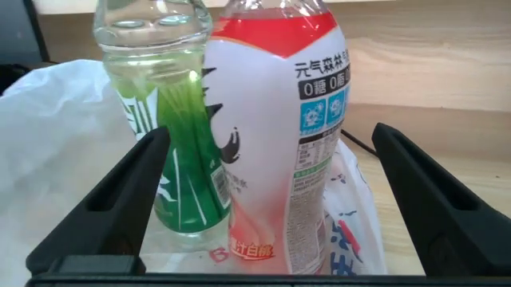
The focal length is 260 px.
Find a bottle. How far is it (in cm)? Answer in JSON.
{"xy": [275, 80], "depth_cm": 8.9}
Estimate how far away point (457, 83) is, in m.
0.372
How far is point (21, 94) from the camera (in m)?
0.172
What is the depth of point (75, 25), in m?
0.471
